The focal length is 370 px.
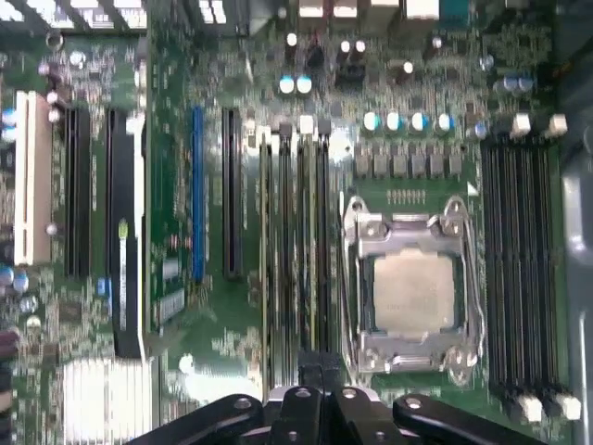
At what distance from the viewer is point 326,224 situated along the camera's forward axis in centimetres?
20.0

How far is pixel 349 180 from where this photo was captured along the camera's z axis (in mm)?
203

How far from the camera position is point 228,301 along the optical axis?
0.197m

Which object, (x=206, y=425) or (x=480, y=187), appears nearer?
(x=206, y=425)

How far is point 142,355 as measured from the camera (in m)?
0.130

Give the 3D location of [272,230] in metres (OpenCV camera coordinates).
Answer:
(-0.012, 0.001, 0.198)

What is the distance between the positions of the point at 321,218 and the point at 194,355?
0.100m

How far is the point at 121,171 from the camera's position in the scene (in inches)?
5.11

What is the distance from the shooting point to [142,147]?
13.0cm

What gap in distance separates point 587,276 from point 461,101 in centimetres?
11.7

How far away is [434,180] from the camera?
0.671 ft

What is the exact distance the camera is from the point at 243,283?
0.198 metres

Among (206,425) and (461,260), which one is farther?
(461,260)

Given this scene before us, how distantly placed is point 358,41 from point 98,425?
0.245 meters

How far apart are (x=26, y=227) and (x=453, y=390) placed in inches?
9.40

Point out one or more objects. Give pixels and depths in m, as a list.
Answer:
- CPU socket [412, 292]: 0.195 m
- slot rails [284, 233]: 0.198 m

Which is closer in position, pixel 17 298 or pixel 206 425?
pixel 206 425

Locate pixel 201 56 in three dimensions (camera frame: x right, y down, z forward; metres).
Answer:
(-0.052, -0.096, 0.203)
